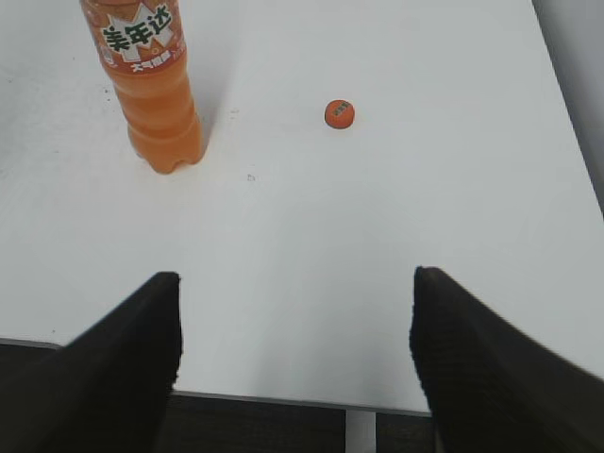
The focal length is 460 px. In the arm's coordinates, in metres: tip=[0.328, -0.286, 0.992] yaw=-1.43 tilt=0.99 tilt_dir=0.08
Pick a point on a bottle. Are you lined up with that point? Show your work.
Bottle: at (137, 33)
Where the gripper would land if it went straight down: (266, 427)
Gap right in the picture ≈ -0.092 m
Gap up in the picture ≈ 0.213 m
Picture right, in the arm's axes = (cos(yaw), sin(yaw)) = (cos(-1.43), sin(-1.43)) = (0.140, -0.990)
Picture up, in the arm's axes = (-sin(yaw), cos(yaw)) = (0.990, 0.140)
Move = gap right × picture right + gap up × picture up = -0.092 × (0.140, -0.990) + 0.213 × (0.990, 0.140) = (0.198, 0.121) m
New position = tip + move = (0.328, -0.286) + (0.198, 0.121) = (0.526, -0.165) m
Length of the move = √(0.198² + 0.121²) = 0.232 m
Lined up (within 0.02 m)? 0.232 ≥ 0.02, so no
